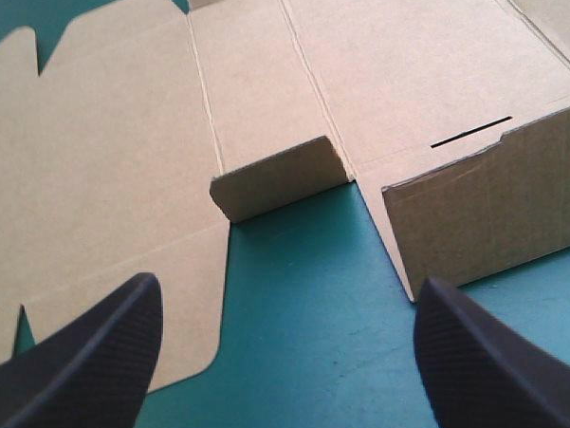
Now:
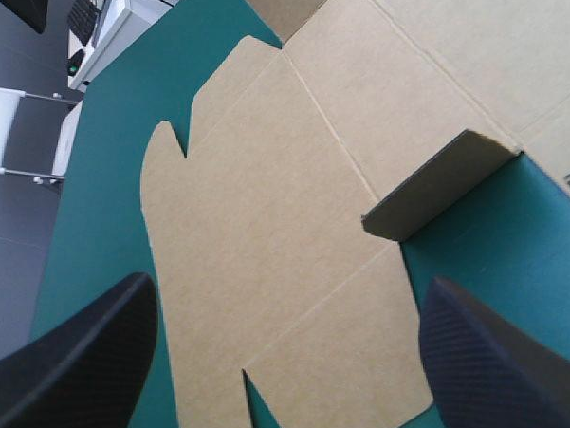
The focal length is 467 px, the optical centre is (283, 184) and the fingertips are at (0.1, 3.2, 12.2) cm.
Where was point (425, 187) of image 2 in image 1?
[274, 174]
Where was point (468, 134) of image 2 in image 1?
[323, 139]
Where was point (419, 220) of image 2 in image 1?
[256, 207]
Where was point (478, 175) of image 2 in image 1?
[316, 185]
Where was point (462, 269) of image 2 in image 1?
[275, 259]
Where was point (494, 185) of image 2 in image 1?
[325, 199]
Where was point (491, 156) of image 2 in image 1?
[332, 171]
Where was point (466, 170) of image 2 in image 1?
[310, 175]
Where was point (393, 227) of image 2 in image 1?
[232, 203]
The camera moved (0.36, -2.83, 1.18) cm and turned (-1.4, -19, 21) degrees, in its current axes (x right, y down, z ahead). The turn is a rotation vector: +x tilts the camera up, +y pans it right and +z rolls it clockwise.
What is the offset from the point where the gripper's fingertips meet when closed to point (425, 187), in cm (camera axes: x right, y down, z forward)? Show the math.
In image 1: (274, 174)
Lens distortion: small
Corrected for the turn = (274, 174) rotated by (1.4, 19, -21) degrees = (425, 137)
Parallax in y = 137 − 187 = -50 px
Pixels from centre = 137 − 184 = -47 px
Depth = (focal length × move down − pixels from centre × move ahead) ÷ parallax = (467 × (-2.83) − (-47) × 1.18) ÷ (-50) = (-1321.61 − (-55.46)) ÷ (-50) = -1266.15 ÷ (-50) = 25.3 cm
Right of the camera = (x − centre x) × depth ÷ focal length = (425 − 283) × 25.3 ÷ 467 = 7.7 cm
Down from the camera = (y − centre y) × depth ÷ focal length = (187 − 184) × 25.3 ÷ 467 = 0.2 cm
From the fingertips = (right, down, depth) − fingertips = (7.7, 0.2, 25.3) − (0.1, 3.2, 12.2) = (7.6, -3.0, 13.1) cm
Would the fingertips close on that exact spot? no
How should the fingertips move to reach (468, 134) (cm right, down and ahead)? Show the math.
In image 1: (323, 139)
Lens distortion: small
Corrected for the turn = (323, 139) rotated by (1.4, 19, -21) degrees = (463, 81)
Parallax in y = 81 − 134 = -53 px
Pixels from centre = 81 − 184 = -103 px
Depth = (focal length × move down − pixels from centre × move ahead) ÷ parallax = (467 × (-2.83) − (-103) × 1.18) ÷ (-53) = (-1321.61 − (-121.54)) ÷ (-53) = -1200.07 ÷ (-53) = 22.6 cm
Right of the camera = (x − centre x) × depth ÷ focal length = (468 − 283) × 22.6 ÷ 467 = 9.0 cm
Down from the camera = (y − centre y) × depth ÷ focal length = (134 − 184) × 22.6 ÷ 467 = -2.4 cm
From the fingertips = (right, down, depth) − fingertips = (9.0, -2.4, 22.6) − (0.1, 3.2, 12.2) = (8.9, -5.6, 10.4) cm
Would the fingertips close on that exact spot? no
